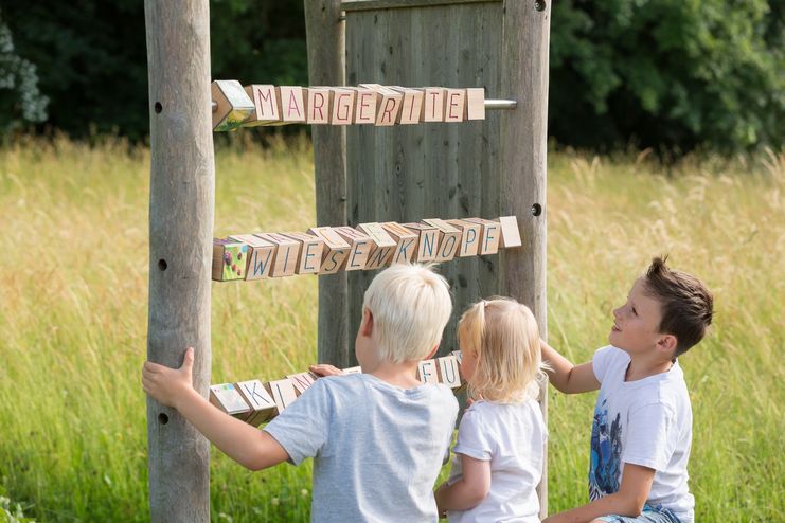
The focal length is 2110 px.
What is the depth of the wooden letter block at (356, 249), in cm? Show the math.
Edge pixels: (348, 226), (348, 270)
Physical size: about 12.5 cm
Size in the image = 270 - 226 = 44 px
Distance from the camera = focal length * physical size / size in the image = 2110 * 12.5 / 44 = 599.4 cm
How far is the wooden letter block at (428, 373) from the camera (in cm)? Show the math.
Edge pixels: (430, 359), (430, 383)
Physical size: about 7.5 cm
Size in the image = 383 - 359 = 24 px
Distance from the camera = focal length * physical size / size in the image = 2110 * 7.5 / 24 = 659.4 cm
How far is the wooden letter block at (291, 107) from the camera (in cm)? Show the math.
Edge pixels: (289, 86), (293, 123)
Physical size: about 9.9 cm
Size in the image = sqrt((293 - 289)^2 + (123 - 86)^2) = 37 px
Distance from the camera = focal length * physical size / size in the image = 2110 * 9.9 / 37 = 564.6 cm
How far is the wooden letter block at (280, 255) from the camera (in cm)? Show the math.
Edge pixels: (277, 233), (277, 277)
Physical size: about 11.5 cm
Size in the image = 277 - 233 = 44 px
Distance from the camera = focal length * physical size / size in the image = 2110 * 11.5 / 44 = 551.5 cm
